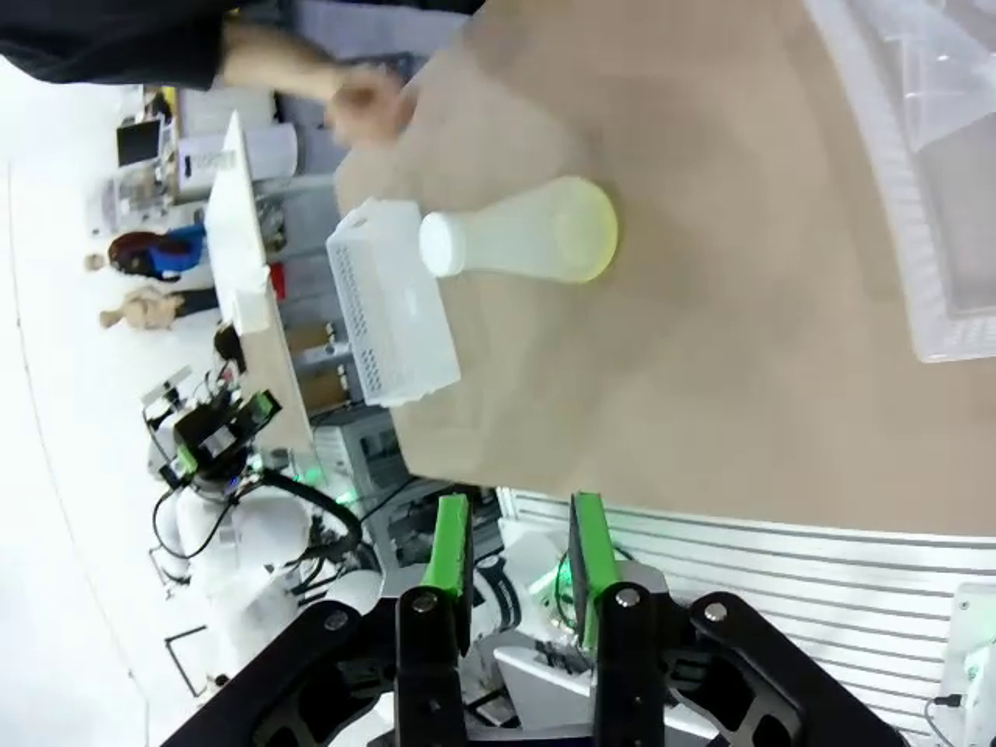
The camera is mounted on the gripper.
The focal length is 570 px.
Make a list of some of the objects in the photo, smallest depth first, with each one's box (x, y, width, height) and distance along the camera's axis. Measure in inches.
- white plastic basket: [805, 0, 191, 363]; 9.8 in
- translucent plastic bottle: [419, 176, 199, 107]; 18.3 in
- white plastic basket: [327, 199, 134, 209]; 35.9 in
- black monitor: [117, 118, 45, 49]; 130.0 in

